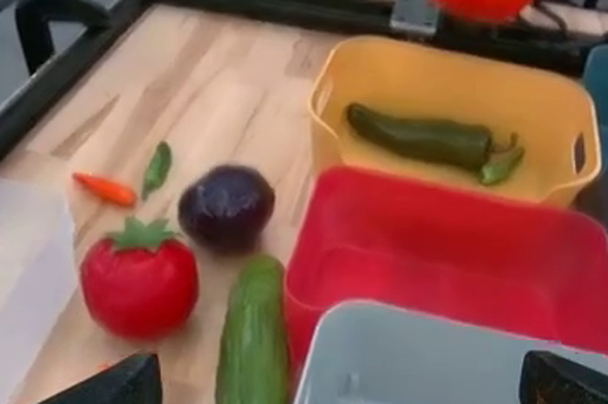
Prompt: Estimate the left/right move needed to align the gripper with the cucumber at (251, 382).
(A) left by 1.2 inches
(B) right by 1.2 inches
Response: A

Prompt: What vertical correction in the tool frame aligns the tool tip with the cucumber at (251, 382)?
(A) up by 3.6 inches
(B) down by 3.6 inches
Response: B

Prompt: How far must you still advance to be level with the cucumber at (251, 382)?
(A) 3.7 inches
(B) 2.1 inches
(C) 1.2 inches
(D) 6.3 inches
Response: D

